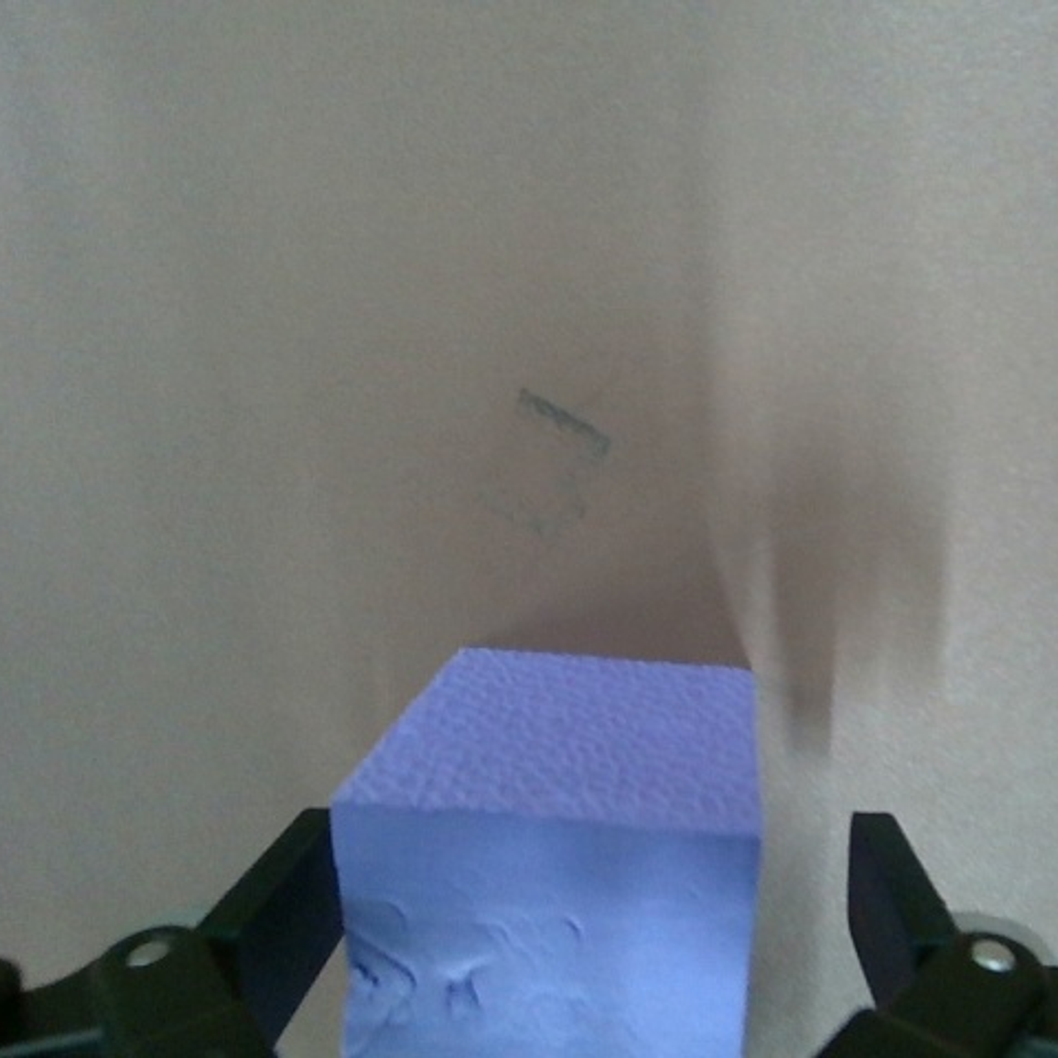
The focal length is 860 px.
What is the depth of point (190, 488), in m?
0.174
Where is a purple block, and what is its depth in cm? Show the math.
Position in the image: (545, 836)
Edge pixels: (336, 853), (759, 853)
Apparent size = 759 - 336 = 423 px
Physical size ≈ 5.8 cm
Depth = focal length × physical size / apparent size = 860 × 5.8 / 423 = 11.8 cm
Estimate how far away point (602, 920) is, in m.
0.114
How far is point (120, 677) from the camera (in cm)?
18.5
